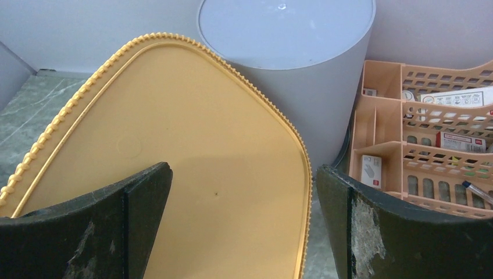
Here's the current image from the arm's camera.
the peach organizer at (397, 125) lateral side relative to the gripper: right
the peach organizer at (397, 125) offset from the jaw tips along pointing direction: 0.19 meters
